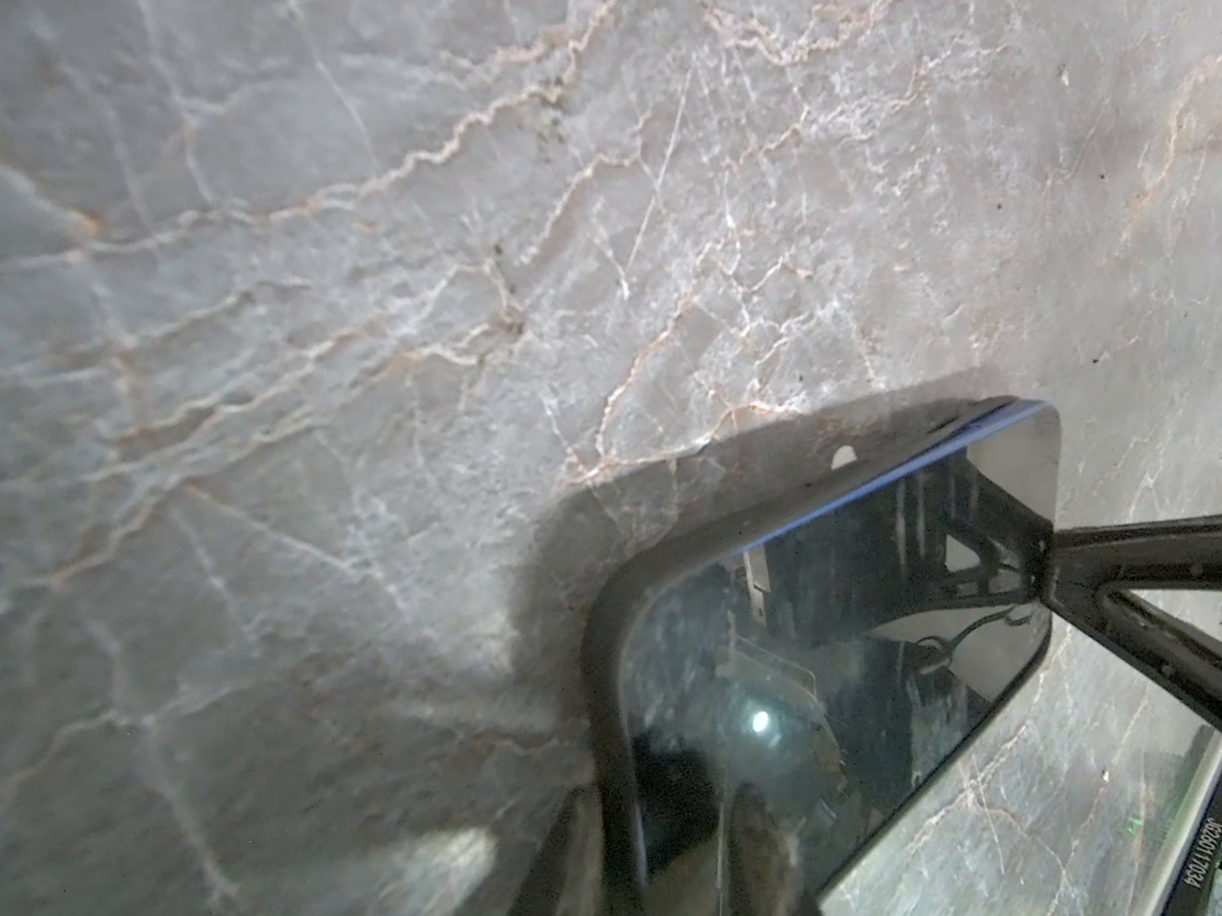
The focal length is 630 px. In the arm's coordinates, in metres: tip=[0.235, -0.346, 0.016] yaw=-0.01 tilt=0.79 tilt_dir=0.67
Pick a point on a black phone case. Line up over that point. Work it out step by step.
Black phone case: at (610, 637)
Going straight down, the gripper lands at: (653, 814)
Error right in the image ~ -0.008 m
Error up in the image ~ 0.026 m
Image right, in the arm's axes = (cos(yaw), sin(yaw)) = (cos(-0.01), sin(-0.01)) = (1.000, -0.010)
Image up, in the arm's axes = (-sin(yaw), cos(yaw)) = (0.010, 1.000)
Move = error right * image right + error up * image up = -0.008 * (1.000, -0.010) + 0.026 * (0.010, 1.000) = (-0.008, 0.026) m
Goal = tip + move = (0.235, -0.346) + (-0.008, 0.026) = (0.227, -0.320) m
Distance to move = sqrt((-0.008)**2 + 0.026**2) = 0.027 m
Lined up to begin with (within 0.02 m)? 0.027 >= 0.02, so no
